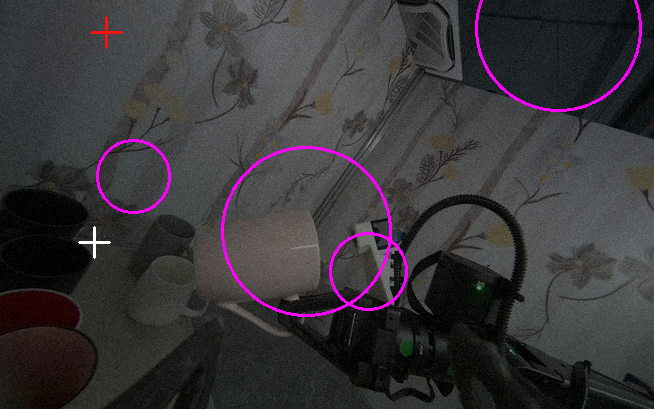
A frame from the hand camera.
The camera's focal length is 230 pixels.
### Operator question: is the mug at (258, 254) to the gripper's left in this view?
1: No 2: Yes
2

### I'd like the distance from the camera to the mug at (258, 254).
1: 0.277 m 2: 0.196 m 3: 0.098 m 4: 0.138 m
2

